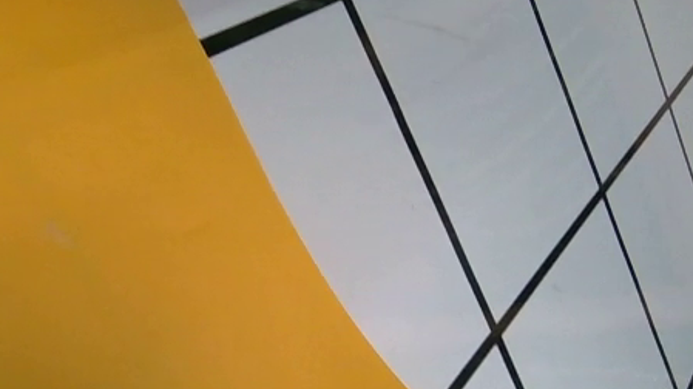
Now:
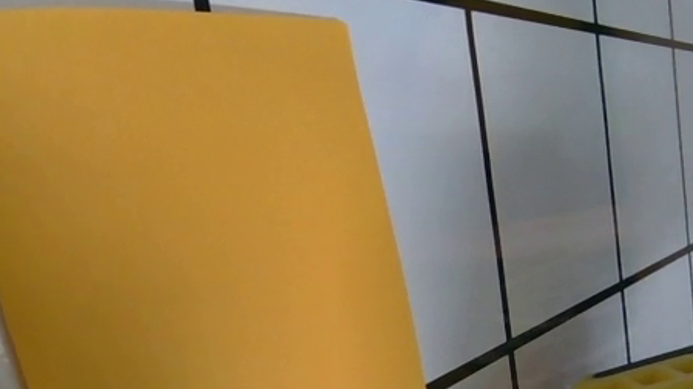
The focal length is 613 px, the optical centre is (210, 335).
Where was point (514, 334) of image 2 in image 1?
out of view
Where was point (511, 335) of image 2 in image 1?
out of view
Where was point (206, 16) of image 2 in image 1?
out of view
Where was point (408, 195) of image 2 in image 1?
out of view
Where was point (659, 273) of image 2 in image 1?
out of view
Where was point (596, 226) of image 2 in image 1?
out of view
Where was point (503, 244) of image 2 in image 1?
out of view
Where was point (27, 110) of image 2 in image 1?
out of view
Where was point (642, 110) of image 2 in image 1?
out of view
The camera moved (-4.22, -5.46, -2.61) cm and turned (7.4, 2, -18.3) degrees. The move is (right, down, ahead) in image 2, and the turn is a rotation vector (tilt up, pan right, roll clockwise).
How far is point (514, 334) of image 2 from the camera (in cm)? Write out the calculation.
In image 1: out of view, so can't triangulate
Depth ≈ 18.6 cm
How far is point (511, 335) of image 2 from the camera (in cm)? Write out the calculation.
In image 1: out of view, so can't triangulate
Depth ≈ 18.5 cm
